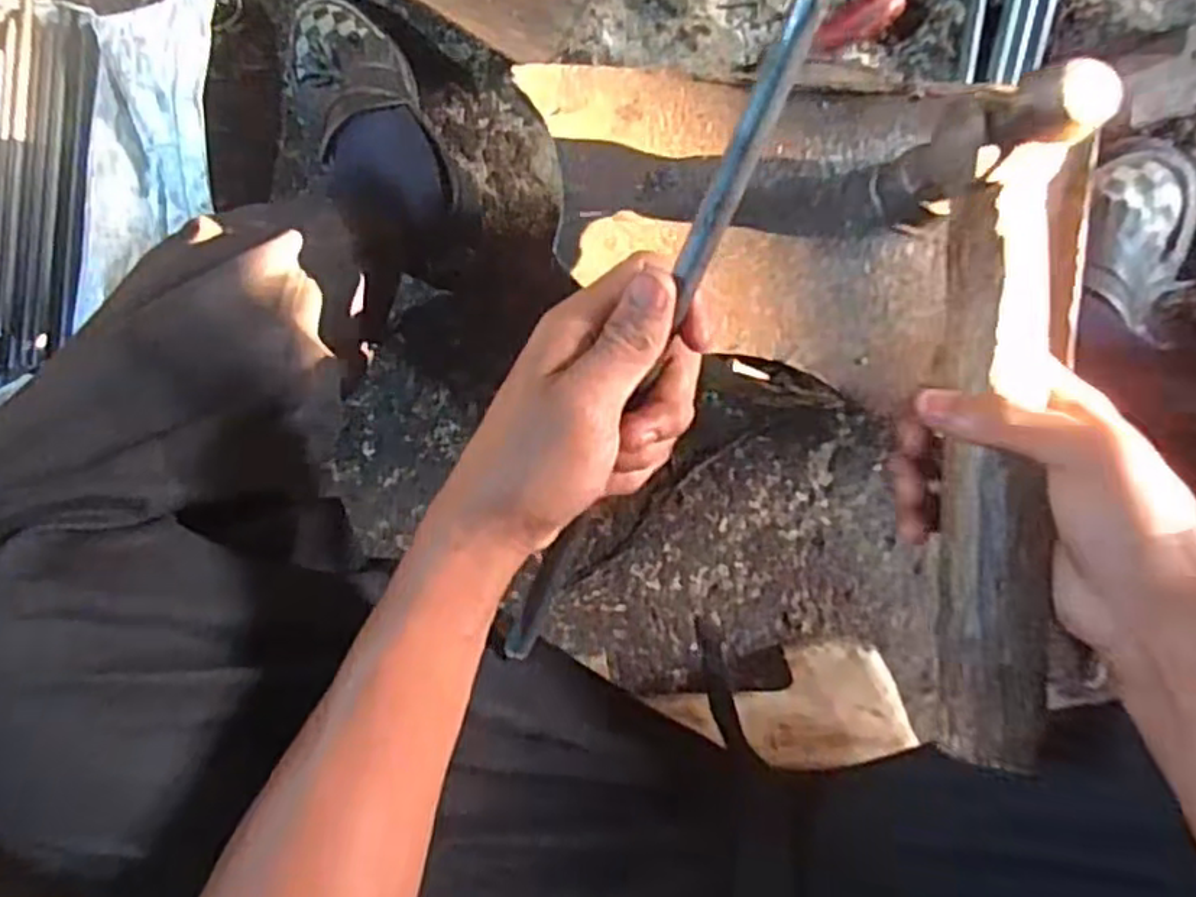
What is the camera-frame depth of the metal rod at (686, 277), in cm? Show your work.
Edge pixels: (818, 0), (512, 659)
Actual size across the line of sight ≈ 29.6 cm
Apparent size = √((818 - 512)² + (659 - 0)²) = 727 px
Focal length ≈ 810 px
Depth = focal length · actual size / apparent size = 810 · 29.6 / 727 = 33.0 cm
